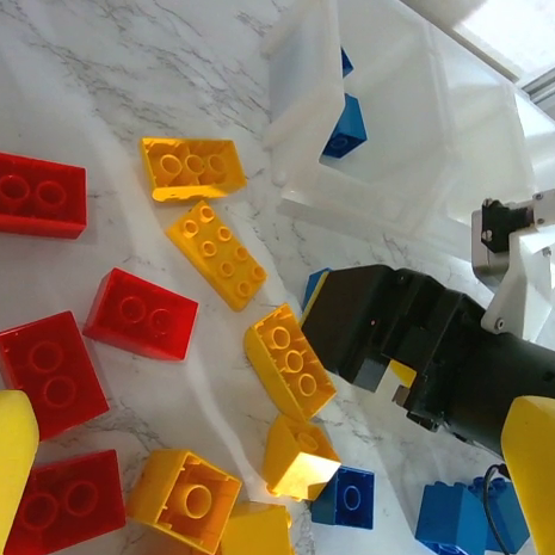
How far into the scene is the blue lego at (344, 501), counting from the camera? 263 millimeters
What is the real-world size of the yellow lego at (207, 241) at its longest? 62 millimeters
